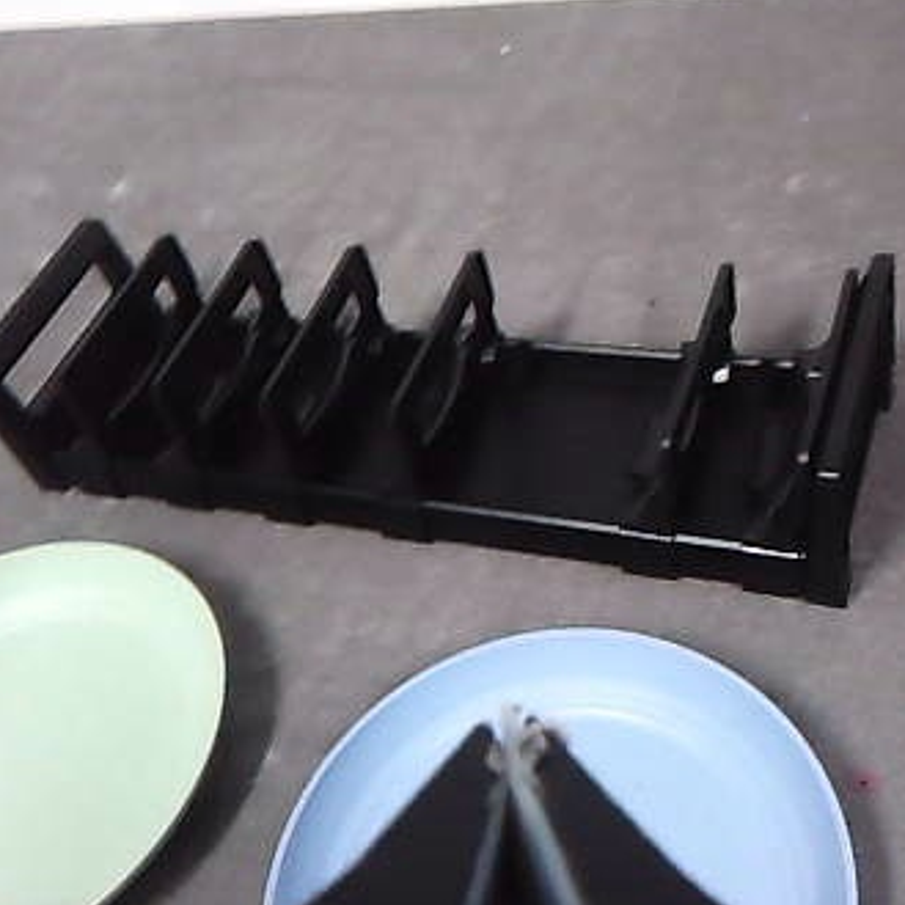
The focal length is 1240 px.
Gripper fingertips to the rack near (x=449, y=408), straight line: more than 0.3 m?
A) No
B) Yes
B) Yes
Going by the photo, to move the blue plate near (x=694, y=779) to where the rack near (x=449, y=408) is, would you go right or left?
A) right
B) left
B) left
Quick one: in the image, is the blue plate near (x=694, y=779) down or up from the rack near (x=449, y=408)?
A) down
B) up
A) down
